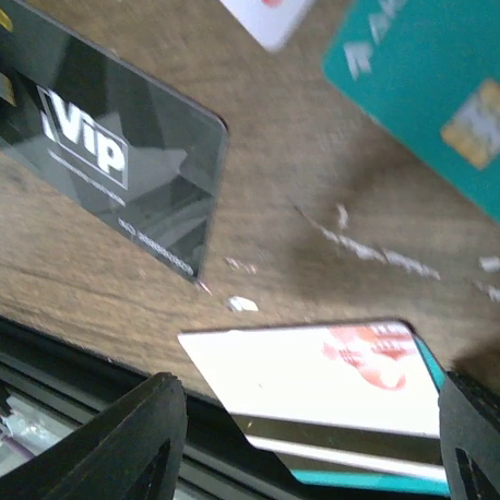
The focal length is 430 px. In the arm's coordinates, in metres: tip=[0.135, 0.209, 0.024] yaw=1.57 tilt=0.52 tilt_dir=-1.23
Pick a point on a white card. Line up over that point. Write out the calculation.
White card: at (271, 9)
Where the gripper would land: (344, 349)
Offset right in the picture ≈ -0.016 m
Offset up in the picture ≈ 0.075 m
Picture right, in the arm's axes = (cos(yaw), sin(yaw)) = (cos(1.57), sin(1.57)) = (0.001, 1.000)
Picture up, in the arm's axes = (-sin(yaw), cos(yaw)) = (-1.000, 0.001)
Move = offset right × picture right + offset up × picture up = -0.016 × (0.001, 1.000) + 0.075 × (-1.000, 0.001) = (-0.075, -0.016) m
New position = tip + move = (0.135, 0.209) + (-0.075, -0.016) = (0.060, 0.193) m
Length of the move = √((-0.075)² + (-0.016)²) = 0.077 m
Lined up already (within 0.02 m)? 0.077 ≥ 0.02, so no
